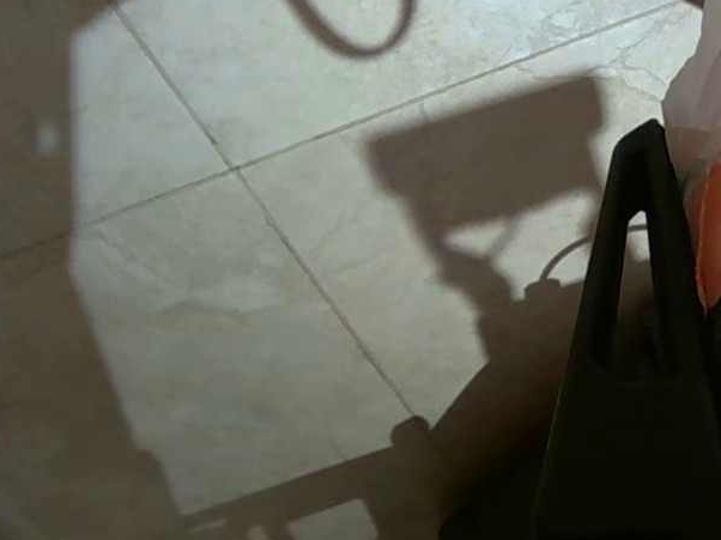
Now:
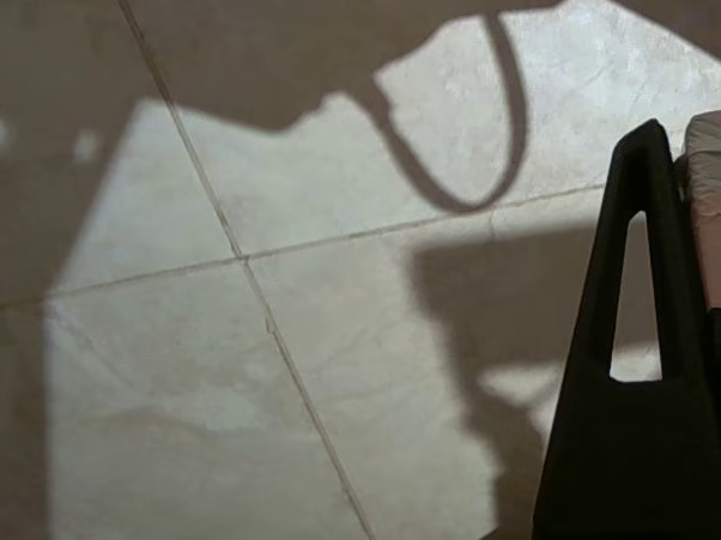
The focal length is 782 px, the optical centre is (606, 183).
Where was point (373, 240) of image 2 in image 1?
[333, 138]
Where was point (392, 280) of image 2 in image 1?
[356, 169]
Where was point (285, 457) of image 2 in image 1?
[305, 325]
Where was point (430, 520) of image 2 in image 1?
[433, 361]
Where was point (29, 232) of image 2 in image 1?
[67, 174]
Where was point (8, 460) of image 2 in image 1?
[94, 356]
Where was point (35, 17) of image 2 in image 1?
[33, 4]
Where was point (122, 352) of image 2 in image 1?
[160, 258]
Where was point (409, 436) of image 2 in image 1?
[399, 294]
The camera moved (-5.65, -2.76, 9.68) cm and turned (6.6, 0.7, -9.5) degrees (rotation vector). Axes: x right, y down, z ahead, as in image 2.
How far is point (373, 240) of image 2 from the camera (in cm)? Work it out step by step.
In image 1: (333, 138)
Lens distortion: small
Corrected for the turn = (333, 138) rotated by (-6.6, -0.7, 9.5) degrees = (327, 182)
Disparity in y = 182 - 240 = -58 px
Pixels from centre = 182 - 183 = -1 px
Depth = (focal length * move down - pixels from centre * move ahead) / disparity = (782 * (-2.76) - (-1) * 9.68) / (-58) = (-2158.32 - (-9.68)) / (-58) = -2148.64 / (-58) = 37.0 cm
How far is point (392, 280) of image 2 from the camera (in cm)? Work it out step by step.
In image 1: (356, 169)
Lens distortion: small
Corrected for the turn = (356, 169) rotated by (-6.6, -0.7, 9.5) degrees = (343, 217)
Disparity in y = 217 - 280 = -63 px
Pixels from centre = 217 - 183 = 34 px
Depth = (focal length * move down - pixels from centre * move ahead) / disparity = (782 * (-2.76) - 34 * 9.68) / (-63) = (-2158.32 - 329.12) / (-63) = -2487.44 / (-63) = 39.5 cm
